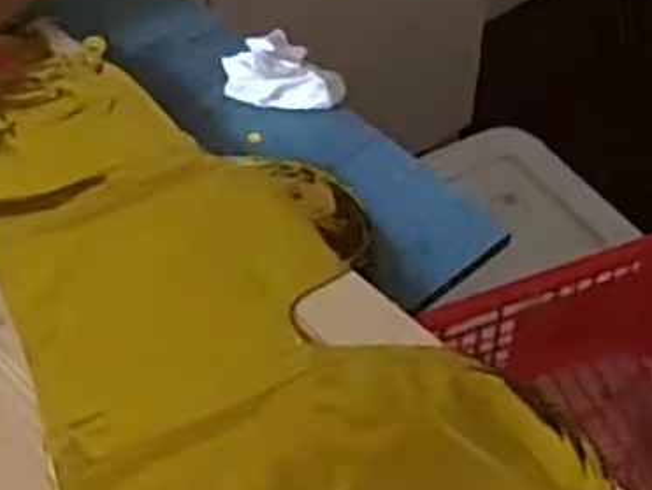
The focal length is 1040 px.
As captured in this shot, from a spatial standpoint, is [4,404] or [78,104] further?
[78,104]

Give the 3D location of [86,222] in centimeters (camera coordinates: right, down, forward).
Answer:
(-12.9, -1.3, 56.4)

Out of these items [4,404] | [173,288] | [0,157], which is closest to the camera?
[4,404]

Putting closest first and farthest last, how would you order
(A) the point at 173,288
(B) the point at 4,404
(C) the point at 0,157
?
(B) the point at 4,404 < (A) the point at 173,288 < (C) the point at 0,157

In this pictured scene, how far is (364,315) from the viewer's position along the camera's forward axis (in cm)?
50.8

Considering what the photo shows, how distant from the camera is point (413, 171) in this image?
60.3 centimetres

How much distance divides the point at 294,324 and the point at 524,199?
2.347 feet

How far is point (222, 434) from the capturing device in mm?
471

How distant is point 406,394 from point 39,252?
206 mm

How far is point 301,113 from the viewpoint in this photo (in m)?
0.639

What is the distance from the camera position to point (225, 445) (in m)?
0.468

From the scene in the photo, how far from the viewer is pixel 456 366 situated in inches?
19.28

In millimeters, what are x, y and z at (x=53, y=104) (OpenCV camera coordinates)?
(-163, -84, 623)

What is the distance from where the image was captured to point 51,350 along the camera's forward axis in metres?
0.500

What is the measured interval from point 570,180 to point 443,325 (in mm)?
357

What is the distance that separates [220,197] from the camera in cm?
58.7

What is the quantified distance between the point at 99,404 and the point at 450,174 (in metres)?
0.755

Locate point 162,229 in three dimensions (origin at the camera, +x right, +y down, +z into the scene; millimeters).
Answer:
(-89, -9, 567)

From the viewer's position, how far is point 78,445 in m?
0.465

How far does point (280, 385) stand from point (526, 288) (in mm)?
457

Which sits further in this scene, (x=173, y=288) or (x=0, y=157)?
(x=0, y=157)

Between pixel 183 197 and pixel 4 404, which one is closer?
pixel 4 404
